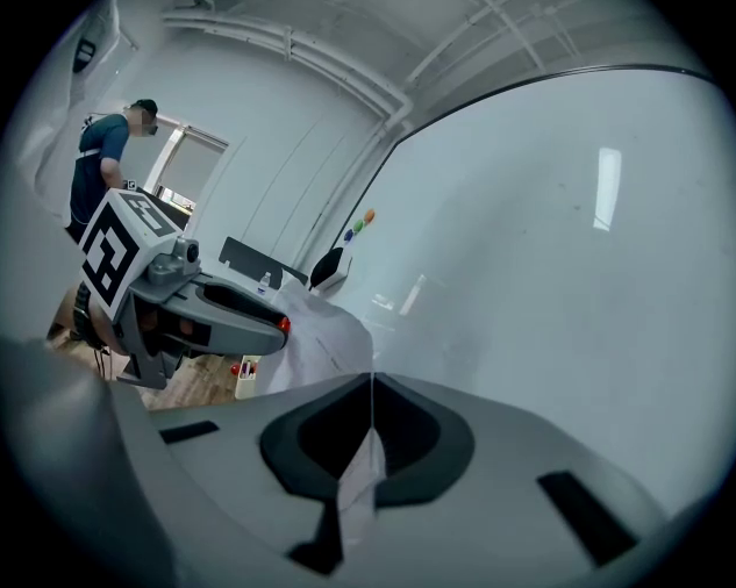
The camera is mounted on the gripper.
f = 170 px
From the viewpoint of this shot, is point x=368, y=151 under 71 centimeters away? no
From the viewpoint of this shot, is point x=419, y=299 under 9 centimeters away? no
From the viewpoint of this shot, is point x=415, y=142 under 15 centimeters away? no
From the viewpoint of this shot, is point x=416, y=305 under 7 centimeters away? no
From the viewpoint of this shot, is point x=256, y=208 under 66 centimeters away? no
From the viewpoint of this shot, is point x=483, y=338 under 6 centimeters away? no
